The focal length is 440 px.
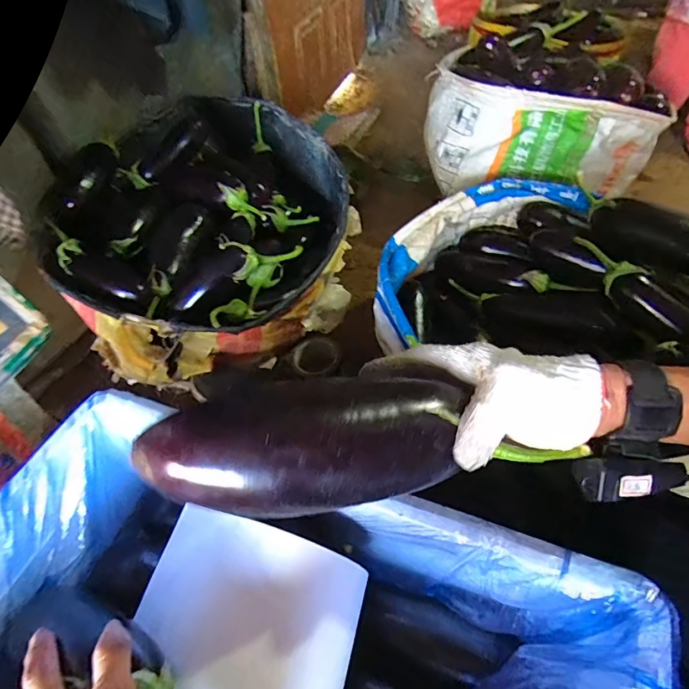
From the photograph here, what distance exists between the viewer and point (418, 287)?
0.853 m

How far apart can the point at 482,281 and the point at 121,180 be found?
0.718 meters

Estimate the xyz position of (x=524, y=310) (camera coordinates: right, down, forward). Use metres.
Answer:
(0.319, -0.060, 0.779)

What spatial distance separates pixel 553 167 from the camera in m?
0.917

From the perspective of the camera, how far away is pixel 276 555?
364mm

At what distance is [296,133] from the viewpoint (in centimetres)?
95.7

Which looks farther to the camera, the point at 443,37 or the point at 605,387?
the point at 443,37

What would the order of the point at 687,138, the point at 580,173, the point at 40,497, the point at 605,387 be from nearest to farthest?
the point at 605,387 < the point at 40,497 < the point at 580,173 < the point at 687,138

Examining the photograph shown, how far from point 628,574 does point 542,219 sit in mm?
668

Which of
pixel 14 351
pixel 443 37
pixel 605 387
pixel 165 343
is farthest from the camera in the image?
pixel 443 37

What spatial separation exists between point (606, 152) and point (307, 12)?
38.03 inches

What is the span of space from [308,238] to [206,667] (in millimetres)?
771

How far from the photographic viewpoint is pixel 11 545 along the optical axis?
39.2 cm

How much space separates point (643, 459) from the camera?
309 millimetres

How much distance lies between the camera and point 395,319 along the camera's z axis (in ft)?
2.146

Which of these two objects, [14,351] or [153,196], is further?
[153,196]

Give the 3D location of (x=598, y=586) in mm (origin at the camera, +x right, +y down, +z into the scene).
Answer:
(177, 168, 305)

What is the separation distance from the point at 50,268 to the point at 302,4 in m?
1.109

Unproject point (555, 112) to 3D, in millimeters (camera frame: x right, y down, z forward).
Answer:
(410, -451, 850)

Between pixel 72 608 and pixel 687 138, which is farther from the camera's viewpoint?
pixel 687 138

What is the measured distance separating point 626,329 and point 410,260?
358mm

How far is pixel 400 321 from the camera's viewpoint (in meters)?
0.644

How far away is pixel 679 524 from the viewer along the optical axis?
0.362 m
